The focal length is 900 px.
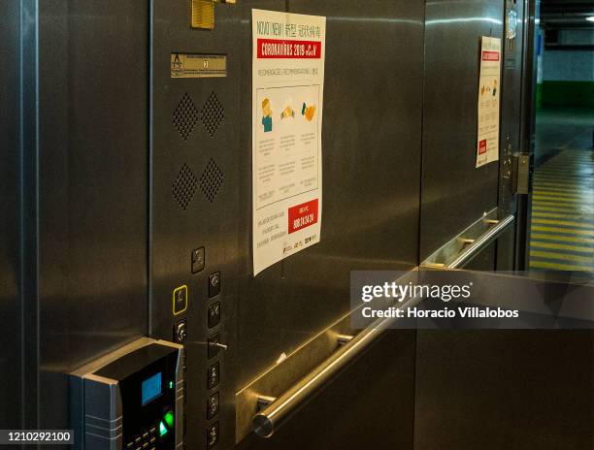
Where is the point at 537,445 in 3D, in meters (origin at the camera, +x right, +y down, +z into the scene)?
(0.68, 0.62, 2.54)

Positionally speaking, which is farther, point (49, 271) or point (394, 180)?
point (394, 180)

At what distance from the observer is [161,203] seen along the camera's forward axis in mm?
1332

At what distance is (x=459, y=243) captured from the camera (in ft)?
9.64

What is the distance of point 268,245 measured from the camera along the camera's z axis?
168 cm

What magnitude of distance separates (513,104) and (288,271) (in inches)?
79.5

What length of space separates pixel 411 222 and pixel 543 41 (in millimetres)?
28781

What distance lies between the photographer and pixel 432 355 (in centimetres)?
265

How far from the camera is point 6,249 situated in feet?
3.51

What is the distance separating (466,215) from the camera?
2.99 metres

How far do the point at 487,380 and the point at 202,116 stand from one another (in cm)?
151

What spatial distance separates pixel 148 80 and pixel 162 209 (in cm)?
19

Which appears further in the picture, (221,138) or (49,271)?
(221,138)

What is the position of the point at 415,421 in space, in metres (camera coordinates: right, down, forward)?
(0.35, 0.59, 2.69)

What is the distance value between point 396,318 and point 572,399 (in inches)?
22.1

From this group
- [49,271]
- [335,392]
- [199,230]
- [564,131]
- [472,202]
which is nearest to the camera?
[49,271]

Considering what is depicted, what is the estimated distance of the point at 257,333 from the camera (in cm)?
170

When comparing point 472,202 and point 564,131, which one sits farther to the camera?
point 564,131

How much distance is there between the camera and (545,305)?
2471 millimetres

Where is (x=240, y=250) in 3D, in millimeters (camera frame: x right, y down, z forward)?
(-100, 45, 1588)

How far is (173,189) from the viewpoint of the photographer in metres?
1.36

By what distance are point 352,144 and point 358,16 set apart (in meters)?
0.28

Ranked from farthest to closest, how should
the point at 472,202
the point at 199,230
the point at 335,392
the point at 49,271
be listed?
1. the point at 472,202
2. the point at 335,392
3. the point at 199,230
4. the point at 49,271
